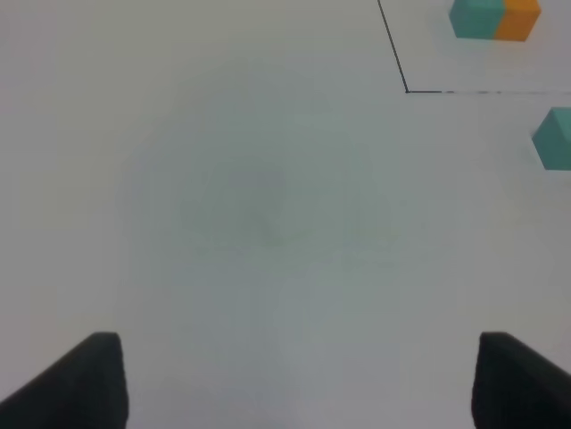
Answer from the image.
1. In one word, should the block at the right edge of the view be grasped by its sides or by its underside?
Sides
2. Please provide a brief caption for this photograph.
Gripper above a mostly bare grey surface
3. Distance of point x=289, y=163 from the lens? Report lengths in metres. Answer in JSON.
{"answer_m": 0.444}
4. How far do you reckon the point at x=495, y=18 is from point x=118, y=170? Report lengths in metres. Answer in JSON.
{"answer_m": 0.382}
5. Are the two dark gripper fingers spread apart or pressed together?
Spread apart
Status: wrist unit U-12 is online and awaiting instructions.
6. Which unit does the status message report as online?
U-12
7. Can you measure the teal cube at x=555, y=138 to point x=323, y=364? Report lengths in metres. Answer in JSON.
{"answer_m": 0.265}
